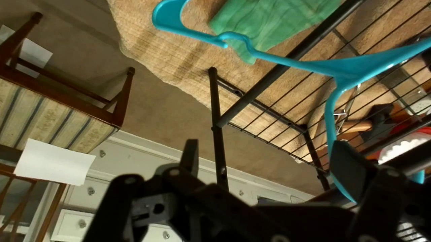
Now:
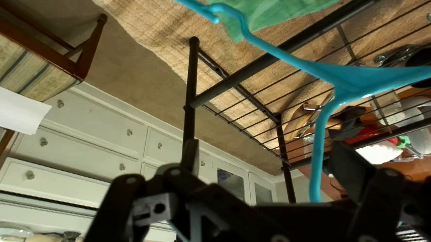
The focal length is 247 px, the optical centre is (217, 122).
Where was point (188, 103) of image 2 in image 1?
[215, 124]
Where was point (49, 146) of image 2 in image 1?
[96, 194]
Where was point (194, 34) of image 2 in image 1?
[211, 64]
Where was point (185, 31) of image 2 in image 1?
[203, 63]
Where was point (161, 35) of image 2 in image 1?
[183, 71]
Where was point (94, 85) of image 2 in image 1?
[129, 132]
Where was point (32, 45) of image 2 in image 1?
[76, 104]
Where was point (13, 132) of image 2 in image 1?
[65, 185]
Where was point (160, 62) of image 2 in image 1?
[185, 98]
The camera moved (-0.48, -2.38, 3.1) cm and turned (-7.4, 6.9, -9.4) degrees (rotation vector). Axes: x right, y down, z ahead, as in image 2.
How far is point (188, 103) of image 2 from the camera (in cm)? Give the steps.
Same point in image 1: (215, 124)
Lens distortion: small
With the camera's turn undone = (215, 124) rotated by (7.4, -6.9, 9.4) degrees = (187, 89)
Shift in y = 89 - 103 = -14 px
Pixels from centre = 89 - 122 = -33 px
Depth = (focal length * move down - pixels from centre * move ahead) / shift = (247 * (-2.38) - (-33) * 3.1) / (-14) = (-587.86 - (-102.3)) / (-14) = -485.56 / (-14) = 34.7 cm
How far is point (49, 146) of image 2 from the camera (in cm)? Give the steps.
Same point in image 1: (96, 194)
Lens distortion: small
With the camera's turn undone = (96, 194) rotated by (7.4, -6.9, 9.4) degrees = (52, 141)
Shift in y = 141 - 146 = -5 px, too small to triangulate
Depth by eye ≈ 127.8 cm
